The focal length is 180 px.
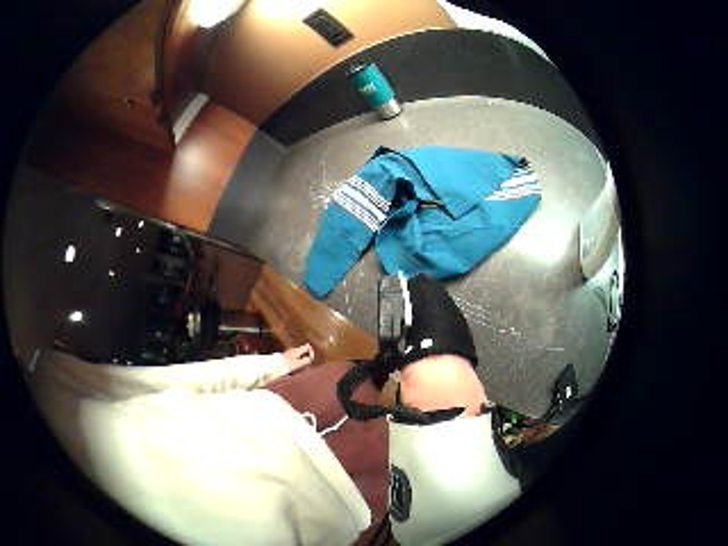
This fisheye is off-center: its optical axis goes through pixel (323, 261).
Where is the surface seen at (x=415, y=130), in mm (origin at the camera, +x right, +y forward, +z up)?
(232, 346, 330)

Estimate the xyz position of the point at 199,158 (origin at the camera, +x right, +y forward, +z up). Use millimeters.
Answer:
(-591, 650, 493)

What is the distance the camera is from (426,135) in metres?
0.322

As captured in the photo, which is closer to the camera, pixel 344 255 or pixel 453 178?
pixel 453 178

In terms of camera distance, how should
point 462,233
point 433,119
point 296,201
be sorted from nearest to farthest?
1. point 462,233
2. point 433,119
3. point 296,201

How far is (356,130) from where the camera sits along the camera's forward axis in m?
0.503

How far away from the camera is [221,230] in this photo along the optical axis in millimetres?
835

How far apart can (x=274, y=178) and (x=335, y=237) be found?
655 millimetres

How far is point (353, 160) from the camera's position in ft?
1.550

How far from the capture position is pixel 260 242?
754 mm

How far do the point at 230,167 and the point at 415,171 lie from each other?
2.779 ft

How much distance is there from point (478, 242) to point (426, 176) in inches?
5.82

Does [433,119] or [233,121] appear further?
[233,121]

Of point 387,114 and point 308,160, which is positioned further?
point 308,160

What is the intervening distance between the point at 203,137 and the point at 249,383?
3.315 feet

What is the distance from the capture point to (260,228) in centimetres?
79.0

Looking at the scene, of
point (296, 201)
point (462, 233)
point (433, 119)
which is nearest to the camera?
point (462, 233)

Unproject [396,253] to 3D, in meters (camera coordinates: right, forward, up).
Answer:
(0.134, 0.307, 0.014)

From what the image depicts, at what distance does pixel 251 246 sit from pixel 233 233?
17.0 cm

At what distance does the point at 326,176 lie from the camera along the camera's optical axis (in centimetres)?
54.3

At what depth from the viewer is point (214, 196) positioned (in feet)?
2.504

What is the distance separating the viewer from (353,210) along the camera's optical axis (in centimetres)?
35.1

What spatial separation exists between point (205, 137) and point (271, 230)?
59.4cm
